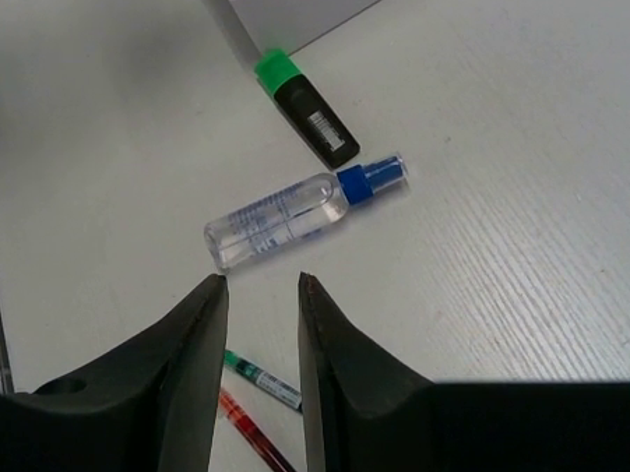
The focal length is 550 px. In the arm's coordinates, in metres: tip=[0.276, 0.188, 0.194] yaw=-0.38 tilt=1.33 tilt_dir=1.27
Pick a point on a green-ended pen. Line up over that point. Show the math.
Green-ended pen: pixel (280, 390)
Spot straight below the gripper: (371, 386)
Error right in the image: about -0.052 m
Error up in the image: about -0.001 m
Image right, in the arm's axes = (cos(yaw), sin(yaw)) = (cos(-0.38), sin(-0.38)) = (0.929, -0.371)
Image up, in the arm's axes = (-sin(yaw), cos(yaw)) = (0.371, 0.929)
Move = error right * image right + error up * image up = -0.052 * (0.929, -0.371) + (-0.001) * (0.371, 0.929) = (-0.049, 0.018) m
Goal = tip + move = (0.276, 0.188) + (-0.049, 0.018) = (0.227, 0.206) m
Distance to move = sqrt((-0.049)^2 + 0.018^2) = 0.052 m
Lined up before moving (within 0.02 m)? 0.052 >= 0.02, so no
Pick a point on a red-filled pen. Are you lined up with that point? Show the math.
Red-filled pen: pixel (236, 415)
Spot straight below the gripper: (371, 386)
Error right in the image: about -0.079 m
Error up in the image: about -0.014 m
Image right, in the arm's axes = (cos(yaw), sin(yaw)) = (cos(-0.38), sin(-0.38)) = (0.929, -0.371)
Image up, in the arm's axes = (-sin(yaw), cos(yaw)) = (0.371, 0.929)
Move = error right * image right + error up * image up = -0.079 * (0.929, -0.371) + (-0.014) * (0.371, 0.929) = (-0.079, 0.016) m
Goal = tip + move = (0.276, 0.188) + (-0.079, 0.016) = (0.197, 0.204) m
Distance to move = sqrt((-0.079)^2 + 0.016^2) = 0.081 m
Lined up (within 0.02 m)? 0.081 >= 0.02, so no
